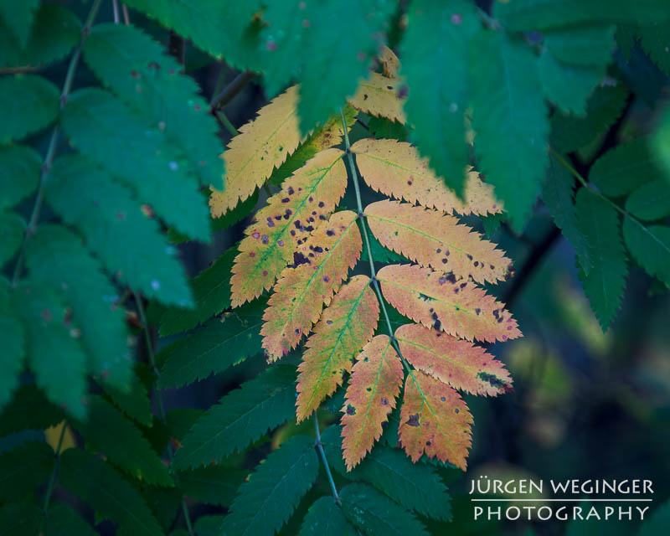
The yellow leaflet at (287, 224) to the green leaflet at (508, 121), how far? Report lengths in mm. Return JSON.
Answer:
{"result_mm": 74}
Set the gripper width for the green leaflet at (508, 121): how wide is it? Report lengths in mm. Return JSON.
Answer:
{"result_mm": 17}
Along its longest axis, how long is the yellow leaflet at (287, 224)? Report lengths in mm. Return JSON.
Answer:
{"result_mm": 56}
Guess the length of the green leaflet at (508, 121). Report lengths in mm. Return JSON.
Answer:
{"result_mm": 47}
